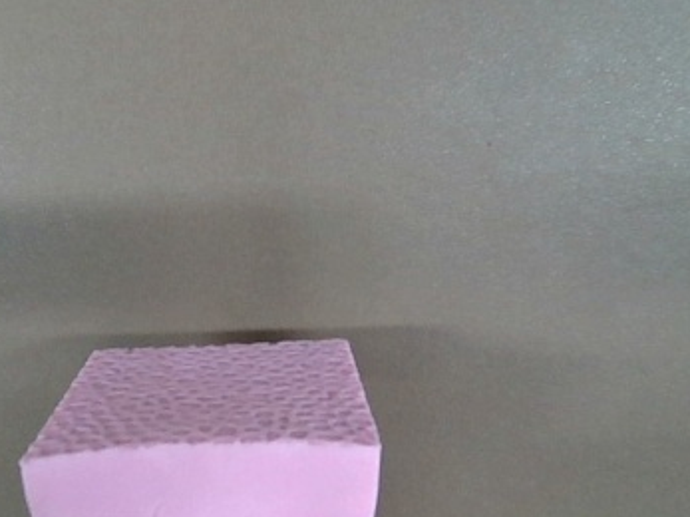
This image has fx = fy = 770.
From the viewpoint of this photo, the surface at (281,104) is 0.21 m away.
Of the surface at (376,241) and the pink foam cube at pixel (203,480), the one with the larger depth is the surface at (376,241).
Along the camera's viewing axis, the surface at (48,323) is 0.22 m out.
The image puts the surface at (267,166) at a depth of 0.21 m.
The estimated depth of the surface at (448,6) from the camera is 0.21 m.
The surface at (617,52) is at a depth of 0.21 m.
